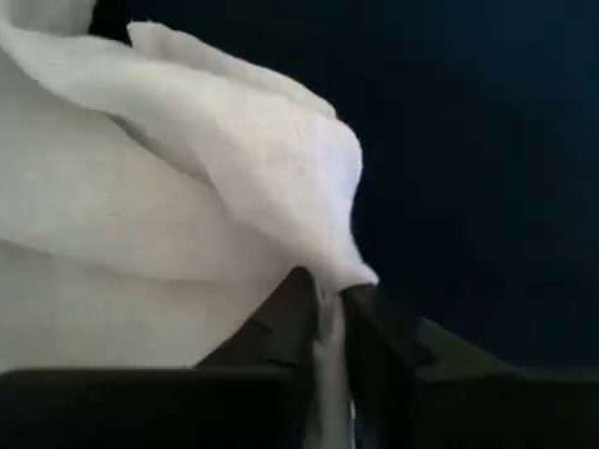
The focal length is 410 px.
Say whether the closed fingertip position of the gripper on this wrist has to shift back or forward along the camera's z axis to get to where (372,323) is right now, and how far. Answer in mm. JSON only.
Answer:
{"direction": "back", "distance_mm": 33}

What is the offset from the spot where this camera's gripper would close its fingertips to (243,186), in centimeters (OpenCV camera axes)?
(-2.1, -2.9, -0.3)

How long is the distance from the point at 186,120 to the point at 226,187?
0.069 feet

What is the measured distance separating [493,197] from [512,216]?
1.1 cm

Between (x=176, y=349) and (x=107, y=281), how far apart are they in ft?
0.106

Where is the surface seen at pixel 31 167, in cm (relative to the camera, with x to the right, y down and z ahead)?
(-8.4, -1.8, 12.4)

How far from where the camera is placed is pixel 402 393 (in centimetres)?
6.4

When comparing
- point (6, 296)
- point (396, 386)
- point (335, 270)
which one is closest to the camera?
point (396, 386)

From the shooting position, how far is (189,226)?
120mm

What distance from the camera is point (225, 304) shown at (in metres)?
0.125

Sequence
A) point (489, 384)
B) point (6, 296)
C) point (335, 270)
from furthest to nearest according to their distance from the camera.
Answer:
1. point (6, 296)
2. point (335, 270)
3. point (489, 384)

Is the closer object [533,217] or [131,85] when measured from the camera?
[131,85]

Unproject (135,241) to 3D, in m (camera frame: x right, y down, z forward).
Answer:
(-0.049, 0.005, 0.120)

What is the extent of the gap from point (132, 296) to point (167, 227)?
0.090 ft

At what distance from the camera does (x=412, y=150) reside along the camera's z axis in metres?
0.178

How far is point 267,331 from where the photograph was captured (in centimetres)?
7.1

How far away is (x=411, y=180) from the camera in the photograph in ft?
0.591

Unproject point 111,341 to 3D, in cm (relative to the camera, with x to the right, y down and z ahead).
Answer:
(-6.2, 3.8, 13.0)

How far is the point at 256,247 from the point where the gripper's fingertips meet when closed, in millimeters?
24

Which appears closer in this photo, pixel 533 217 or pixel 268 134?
pixel 268 134

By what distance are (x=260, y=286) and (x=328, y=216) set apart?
3.3 centimetres

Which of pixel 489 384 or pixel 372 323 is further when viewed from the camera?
pixel 372 323

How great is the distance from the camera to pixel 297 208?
104mm

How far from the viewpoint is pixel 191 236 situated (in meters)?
0.121

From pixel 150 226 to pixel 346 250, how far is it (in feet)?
0.194

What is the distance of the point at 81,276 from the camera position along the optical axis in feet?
0.433

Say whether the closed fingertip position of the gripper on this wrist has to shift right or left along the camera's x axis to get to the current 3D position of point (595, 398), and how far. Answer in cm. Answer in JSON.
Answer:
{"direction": "right", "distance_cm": 1.9}
